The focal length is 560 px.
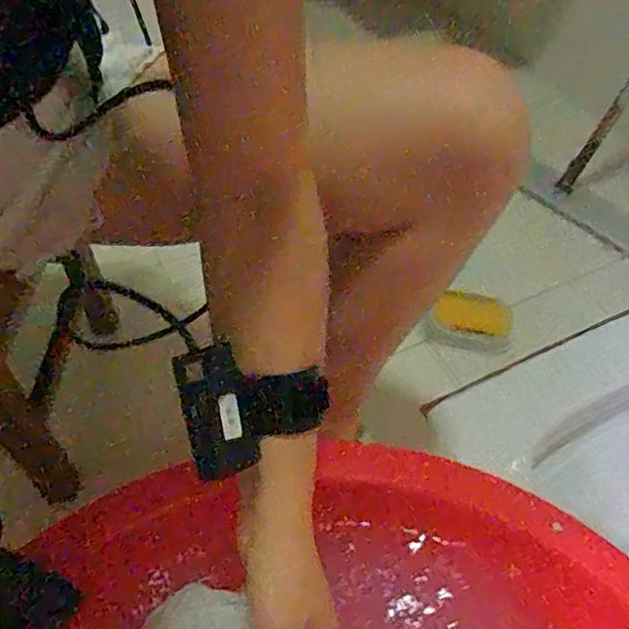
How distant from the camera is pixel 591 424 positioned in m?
1.183

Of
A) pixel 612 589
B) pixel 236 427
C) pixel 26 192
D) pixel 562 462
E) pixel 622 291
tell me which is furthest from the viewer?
pixel 562 462

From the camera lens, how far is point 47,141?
1.325 ft

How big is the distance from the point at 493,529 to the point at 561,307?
2.245ft

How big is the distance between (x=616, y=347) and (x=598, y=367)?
5.6 cm

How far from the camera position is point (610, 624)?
0.471 meters

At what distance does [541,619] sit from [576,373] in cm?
83.4

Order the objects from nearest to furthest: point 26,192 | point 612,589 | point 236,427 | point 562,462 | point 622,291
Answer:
point 236,427
point 26,192
point 612,589
point 622,291
point 562,462

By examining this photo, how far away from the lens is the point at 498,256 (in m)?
1.172

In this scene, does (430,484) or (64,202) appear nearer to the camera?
(64,202)

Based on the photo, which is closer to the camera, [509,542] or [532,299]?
[509,542]

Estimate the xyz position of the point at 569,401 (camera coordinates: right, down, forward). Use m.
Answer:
(0.553, 0.188, 1.222)

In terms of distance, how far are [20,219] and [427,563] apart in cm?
45.1

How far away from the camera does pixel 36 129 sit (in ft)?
1.306

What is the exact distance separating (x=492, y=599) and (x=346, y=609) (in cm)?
13.0

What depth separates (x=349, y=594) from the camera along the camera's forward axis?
1.674 ft

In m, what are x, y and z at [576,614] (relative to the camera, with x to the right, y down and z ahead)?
(0.223, 0.255, 0.479)

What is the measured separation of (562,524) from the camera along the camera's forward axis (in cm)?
50.7

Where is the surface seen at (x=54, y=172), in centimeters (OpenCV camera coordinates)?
(-19.1, -10.4, 41.4)

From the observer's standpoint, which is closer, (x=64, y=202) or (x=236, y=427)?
(x=236, y=427)

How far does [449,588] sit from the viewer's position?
507 millimetres

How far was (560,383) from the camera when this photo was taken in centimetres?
123.8

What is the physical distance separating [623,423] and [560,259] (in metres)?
0.361
